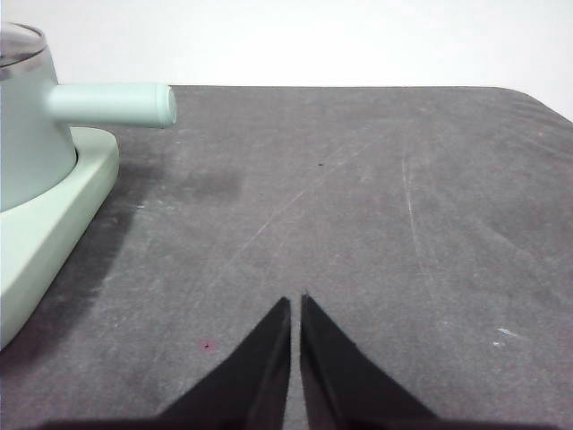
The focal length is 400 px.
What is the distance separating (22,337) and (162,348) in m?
0.09

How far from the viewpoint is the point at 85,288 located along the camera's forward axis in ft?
0.93

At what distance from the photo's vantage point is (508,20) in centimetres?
63.5

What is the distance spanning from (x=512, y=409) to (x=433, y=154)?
31.6 cm

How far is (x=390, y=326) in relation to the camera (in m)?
0.26

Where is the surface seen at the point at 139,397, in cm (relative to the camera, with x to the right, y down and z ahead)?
(-8.3, 9.8, 21.8)

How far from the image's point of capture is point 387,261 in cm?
31.5

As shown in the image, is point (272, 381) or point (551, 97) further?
point (551, 97)

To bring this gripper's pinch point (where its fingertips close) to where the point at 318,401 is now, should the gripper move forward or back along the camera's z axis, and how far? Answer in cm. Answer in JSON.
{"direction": "back", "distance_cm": 3.0}

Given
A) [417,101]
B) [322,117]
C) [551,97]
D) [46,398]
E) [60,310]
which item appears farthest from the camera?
[551,97]

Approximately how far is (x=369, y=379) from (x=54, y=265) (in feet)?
0.80

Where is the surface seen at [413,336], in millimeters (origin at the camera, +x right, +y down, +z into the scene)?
(75, 77, 256)

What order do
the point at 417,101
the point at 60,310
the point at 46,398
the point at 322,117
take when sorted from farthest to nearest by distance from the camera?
the point at 417,101, the point at 322,117, the point at 60,310, the point at 46,398

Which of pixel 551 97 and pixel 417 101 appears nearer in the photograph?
pixel 417 101

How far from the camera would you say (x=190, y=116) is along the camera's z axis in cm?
56.1

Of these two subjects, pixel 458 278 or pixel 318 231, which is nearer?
pixel 458 278

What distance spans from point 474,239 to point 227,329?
8.54 inches

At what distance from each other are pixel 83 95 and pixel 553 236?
38.5 cm

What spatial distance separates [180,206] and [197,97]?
312 mm

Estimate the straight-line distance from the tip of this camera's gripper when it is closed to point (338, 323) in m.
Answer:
0.15

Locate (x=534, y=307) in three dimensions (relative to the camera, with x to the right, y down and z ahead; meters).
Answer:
(0.165, 0.064, 0.278)

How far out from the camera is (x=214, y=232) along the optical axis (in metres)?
0.34

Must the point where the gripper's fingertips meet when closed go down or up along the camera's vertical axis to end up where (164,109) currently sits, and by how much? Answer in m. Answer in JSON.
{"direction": "up", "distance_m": 0.101}

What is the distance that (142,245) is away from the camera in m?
0.32

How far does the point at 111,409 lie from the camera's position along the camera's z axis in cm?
21.2

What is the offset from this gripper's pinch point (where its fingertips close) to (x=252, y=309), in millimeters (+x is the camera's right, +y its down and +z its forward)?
(-28, 35, 148)

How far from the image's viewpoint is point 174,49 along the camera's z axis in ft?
2.12
